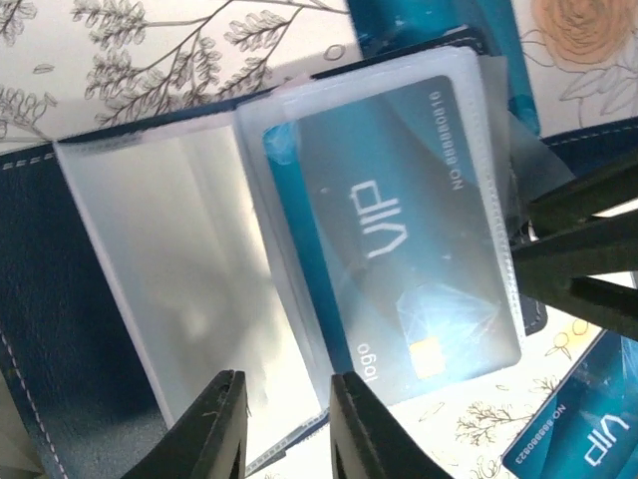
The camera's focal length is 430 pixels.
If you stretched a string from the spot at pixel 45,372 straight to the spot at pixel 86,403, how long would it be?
1.2 centimeters
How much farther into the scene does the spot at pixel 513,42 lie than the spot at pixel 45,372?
5.1 centimeters
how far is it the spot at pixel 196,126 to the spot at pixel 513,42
10.6 centimeters
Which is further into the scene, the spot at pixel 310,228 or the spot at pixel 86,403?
the spot at pixel 310,228
